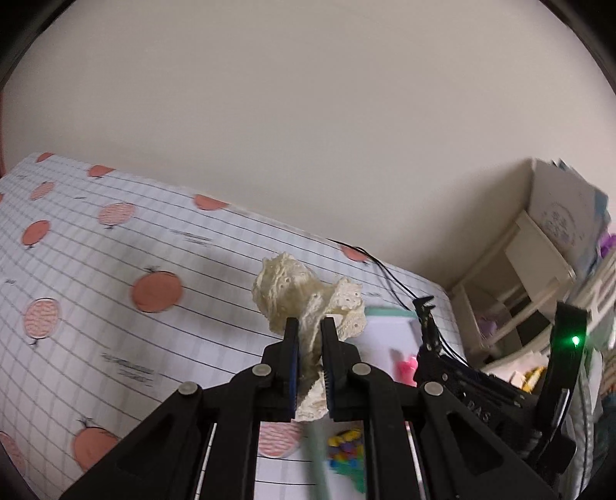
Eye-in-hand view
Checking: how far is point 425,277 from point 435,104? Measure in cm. 41.4
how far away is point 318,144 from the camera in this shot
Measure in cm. 36.0
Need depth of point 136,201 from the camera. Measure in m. 0.330
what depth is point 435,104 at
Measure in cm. 29.6
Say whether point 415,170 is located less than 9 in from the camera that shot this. No.
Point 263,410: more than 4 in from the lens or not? No.
